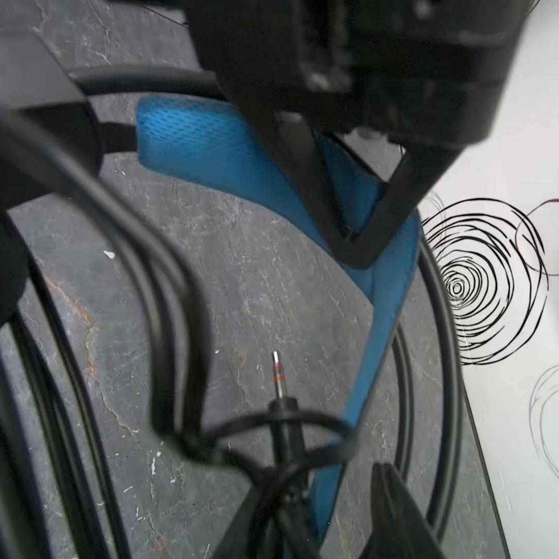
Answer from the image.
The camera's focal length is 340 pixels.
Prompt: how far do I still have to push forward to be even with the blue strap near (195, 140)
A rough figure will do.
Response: 5 cm.

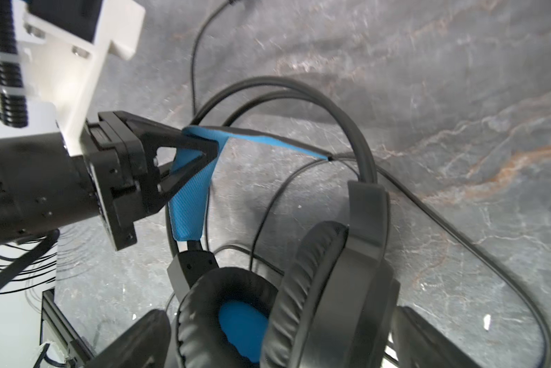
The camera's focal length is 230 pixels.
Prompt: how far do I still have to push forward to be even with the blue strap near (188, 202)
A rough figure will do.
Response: 12 cm.

